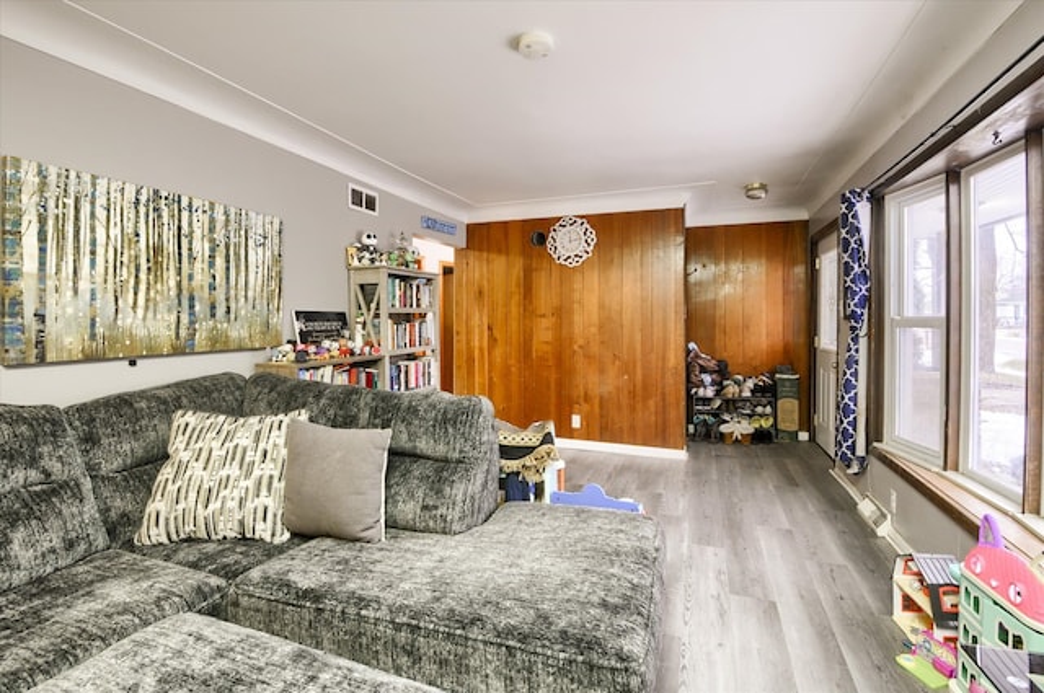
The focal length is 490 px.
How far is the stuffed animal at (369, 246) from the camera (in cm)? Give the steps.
Endpoints: (368, 231), (368, 265)
Actual size ≈ 24.3 cm
Size in pixels = 265 − 231 = 34 px
Depth = focal length × actual size / size in pixels = 490 × 24.3 / 34 = 350.2 cm
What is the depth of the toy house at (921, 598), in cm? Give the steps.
Endpoints: (916, 553), (916, 643)
Actual size ≈ 34.9 cm
Size in pixels = 643 − 553 = 90 px
Depth = focal length × actual size / size in pixels = 490 × 34.9 / 90 = 190.0 cm
